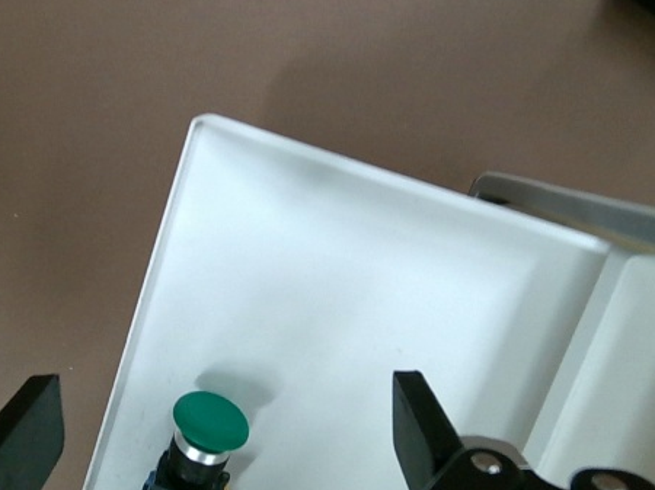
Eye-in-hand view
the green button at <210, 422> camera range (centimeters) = 26.7
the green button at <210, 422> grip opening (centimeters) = 3.7
